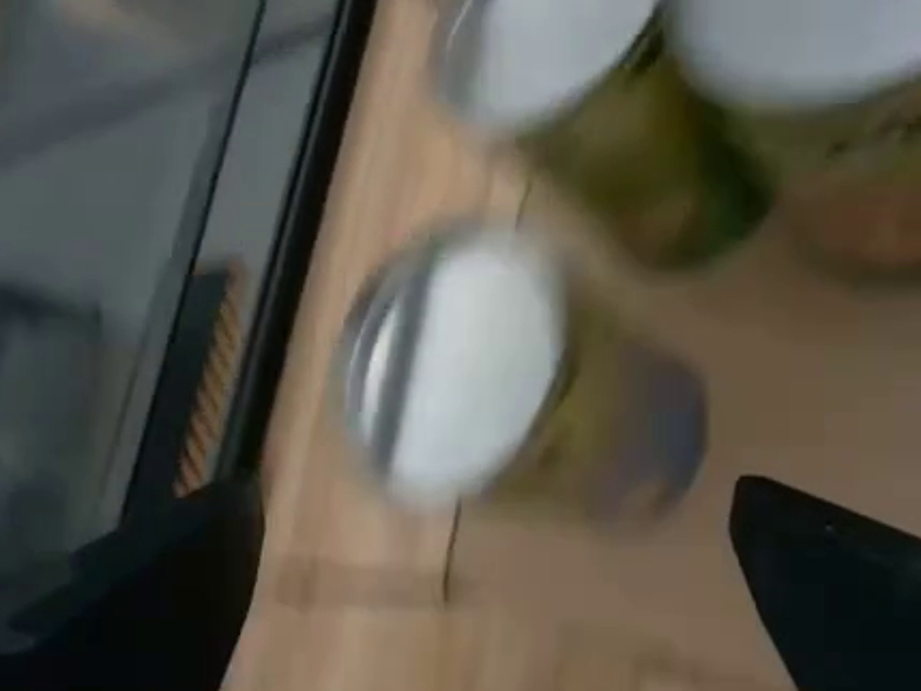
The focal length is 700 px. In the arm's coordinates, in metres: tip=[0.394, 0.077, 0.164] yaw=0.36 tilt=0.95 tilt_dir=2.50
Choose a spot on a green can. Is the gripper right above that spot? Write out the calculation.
Green can: pixel (902, 110)
Going straight down, the gripper lands at: (742, 590)
Error right in the image: about 0.065 m
Error up in the image: about 0.065 m
Image right, in the arm's axes = (cos(yaw), sin(yaw)) = (cos(0.36), sin(0.36)) = (0.936, 0.352)
Image up, in the arm's axes = (-sin(yaw), cos(yaw)) = (-0.352, 0.936)
Move = error right * image right + error up * image up = 0.065 * (0.936, 0.352) + 0.065 * (-0.352, 0.936) = (0.038, 0.084) m
Goal = tip + move = (0.394, 0.077) + (0.038, 0.084) = (0.432, 0.161) m
Length of the move = sqrt(0.038^2 + 0.084^2) = 0.092 m
Lined up (within 0.02 m)? 0.092 >= 0.02, so no
